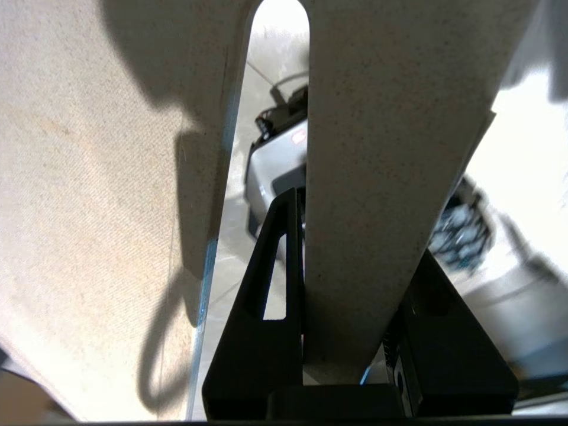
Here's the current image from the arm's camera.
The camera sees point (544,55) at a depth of 20.0 cm.
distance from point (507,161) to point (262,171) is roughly 64.2 cm
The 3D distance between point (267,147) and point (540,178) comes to 62.3 cm.
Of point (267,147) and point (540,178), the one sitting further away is point (267,147).
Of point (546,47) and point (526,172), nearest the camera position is point (546,47).
